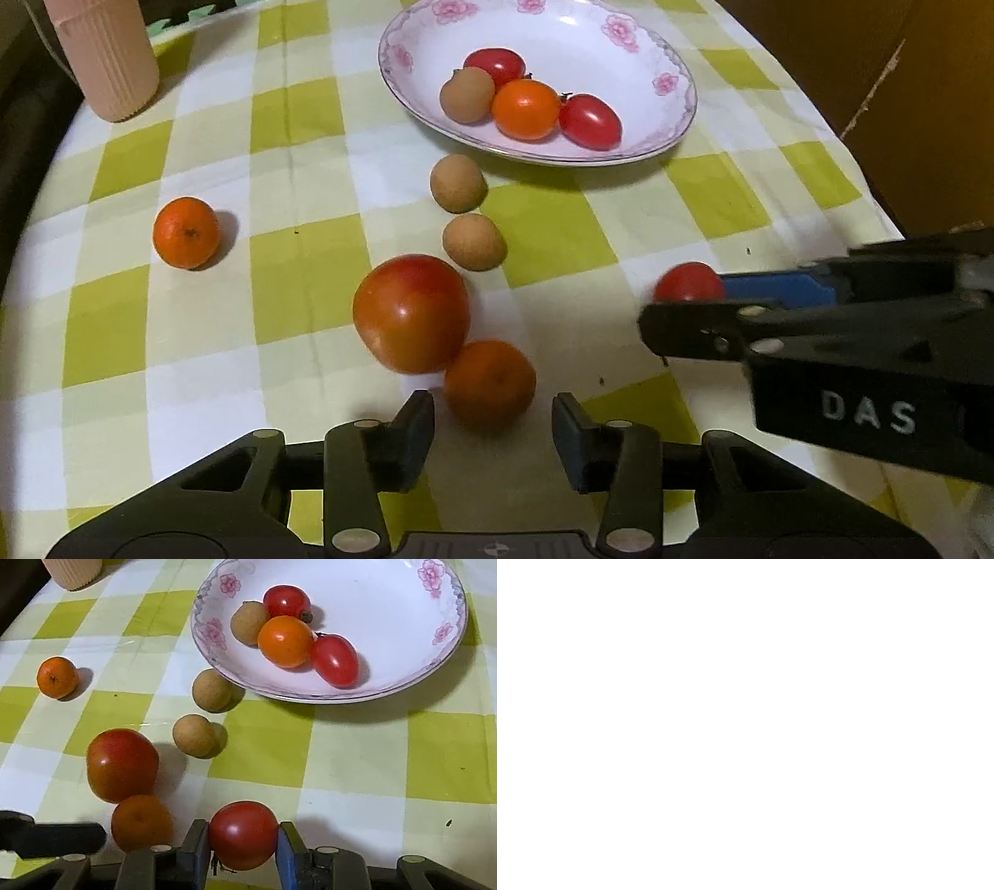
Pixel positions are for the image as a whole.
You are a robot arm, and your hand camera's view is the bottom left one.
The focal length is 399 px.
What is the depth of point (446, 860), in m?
0.17
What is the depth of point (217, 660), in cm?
23.3
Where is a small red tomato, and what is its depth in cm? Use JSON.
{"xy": [243, 835], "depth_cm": 13.3}
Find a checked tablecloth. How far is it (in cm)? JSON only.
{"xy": [476, 753], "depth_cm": 19.4}
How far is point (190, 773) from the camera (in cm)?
23.2
